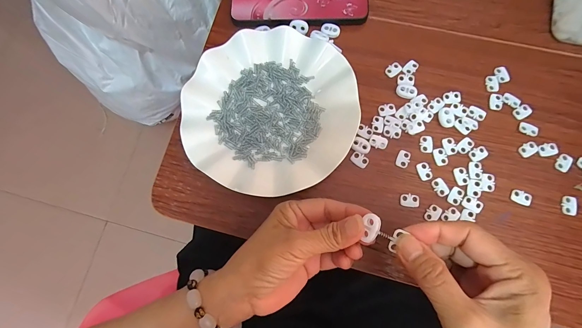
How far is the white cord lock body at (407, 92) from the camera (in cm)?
30.7
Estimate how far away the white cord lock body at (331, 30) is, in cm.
32.8
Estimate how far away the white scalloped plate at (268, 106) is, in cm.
29.7
